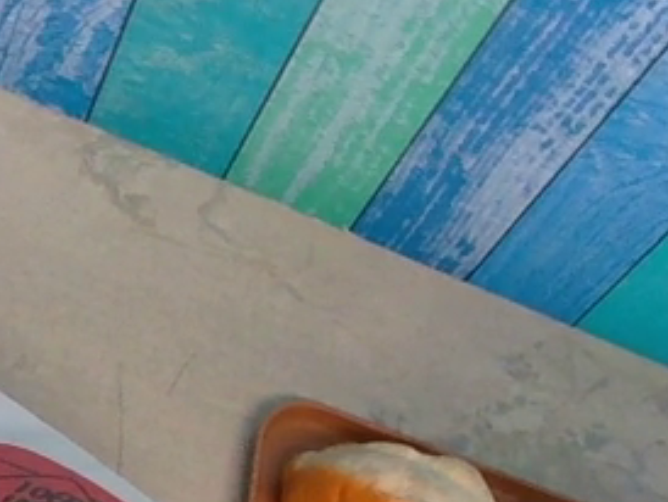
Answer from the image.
Input: ok so the point at 488,339 and the point at 303,403, which one is further away from the camera in this shot
Output: point at 488,339
Input: Of the point at 408,442 and the point at 505,400, which one is farther from the camera?
Output: point at 505,400
Input: Depth of the point at 330,166 from the viewer? Use mm. Number only.
Output: 631
Input: 1400 millimetres — is the point at 159,30 closer than that to the camera?
Output: Yes
Input: Looking at this photo, what's the depth of the point at 52,154? Use mm. Number only.
Output: 547
